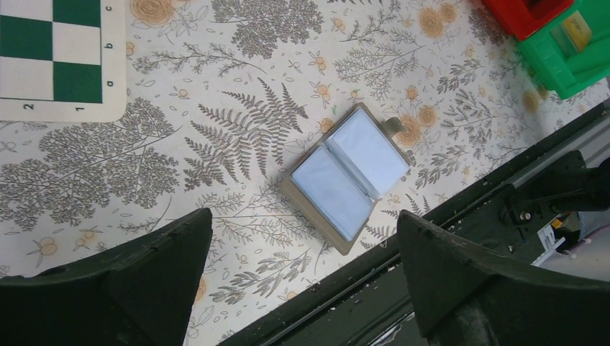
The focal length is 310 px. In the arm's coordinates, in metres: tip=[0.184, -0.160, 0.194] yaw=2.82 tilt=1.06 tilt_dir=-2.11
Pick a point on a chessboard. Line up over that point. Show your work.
Chessboard: pixel (50, 65)
Going straight down, the gripper lands at: (239, 218)
Offset right in the image ≈ -0.172 m
Offset up in the image ≈ 0.134 m
Image right, in the arm's axes = (cos(yaw), sin(yaw)) = (cos(2.82), sin(2.82)) = (-0.949, 0.316)
Image up, in the arm's axes = (-sin(yaw), cos(yaw)) = (-0.316, -0.949)
Move = offset right × image right + offset up × image up = -0.172 × (-0.949, 0.316) + 0.134 × (-0.316, -0.949) = (0.121, -0.182) m
New position = tip + move = (0.184, -0.160) + (0.121, -0.182) = (0.305, -0.342) m
Distance to move = √(0.121² + (-0.182)²) = 0.219 m
Lined up to begin with (within 0.02 m)? 0.219 ≥ 0.02, so no
